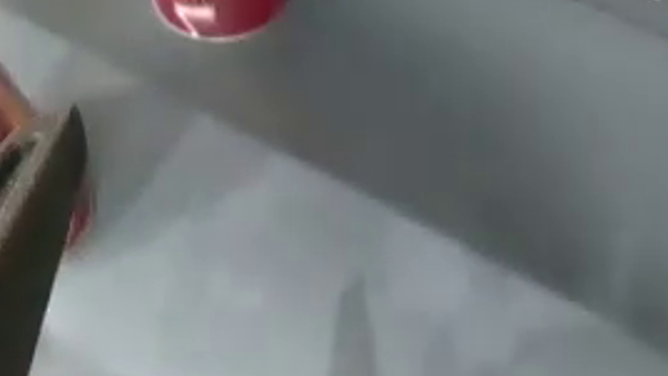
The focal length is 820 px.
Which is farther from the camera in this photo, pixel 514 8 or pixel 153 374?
pixel 514 8

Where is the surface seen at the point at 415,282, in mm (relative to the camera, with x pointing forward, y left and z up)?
(340, -34, -39)

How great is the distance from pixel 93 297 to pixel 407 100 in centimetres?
16.6

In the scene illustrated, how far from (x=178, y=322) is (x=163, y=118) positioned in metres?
0.103

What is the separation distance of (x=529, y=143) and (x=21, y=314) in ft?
0.989

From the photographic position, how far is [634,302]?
331 millimetres

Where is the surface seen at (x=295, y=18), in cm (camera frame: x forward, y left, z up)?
(41.3, 1.9, 8.6)

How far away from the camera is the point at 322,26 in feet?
1.342

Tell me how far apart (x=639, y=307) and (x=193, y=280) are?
0.602 feet

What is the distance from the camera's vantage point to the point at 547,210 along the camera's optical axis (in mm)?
353

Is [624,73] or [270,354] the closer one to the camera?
[270,354]

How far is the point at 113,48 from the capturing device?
0.410 metres

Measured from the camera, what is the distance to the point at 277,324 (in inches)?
13.08

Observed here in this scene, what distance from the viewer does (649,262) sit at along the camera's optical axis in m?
0.340

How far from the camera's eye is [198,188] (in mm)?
366

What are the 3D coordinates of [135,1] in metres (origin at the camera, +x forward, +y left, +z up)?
(0.425, 0.103, 0.098)

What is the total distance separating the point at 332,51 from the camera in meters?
0.402

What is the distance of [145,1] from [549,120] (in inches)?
8.45

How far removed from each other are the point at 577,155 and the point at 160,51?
208mm

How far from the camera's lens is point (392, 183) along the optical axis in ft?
1.194

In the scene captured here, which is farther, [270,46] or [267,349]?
[270,46]
